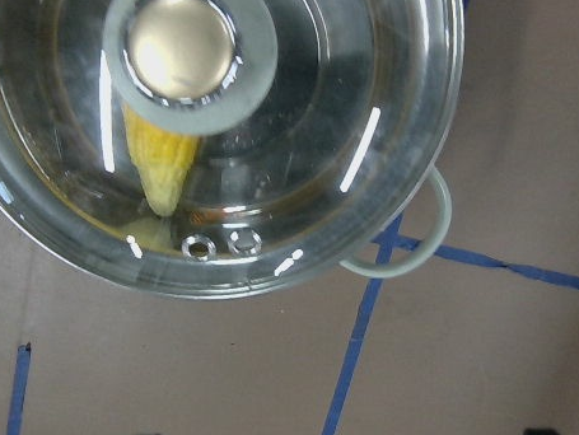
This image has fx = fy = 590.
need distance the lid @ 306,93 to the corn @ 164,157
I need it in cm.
11.0 cm

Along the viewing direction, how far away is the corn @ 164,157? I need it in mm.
314 mm

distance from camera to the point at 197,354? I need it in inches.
18.4 in

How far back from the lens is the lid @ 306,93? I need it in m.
0.378 m

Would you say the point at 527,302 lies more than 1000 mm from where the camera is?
Nope

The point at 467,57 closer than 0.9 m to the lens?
Yep

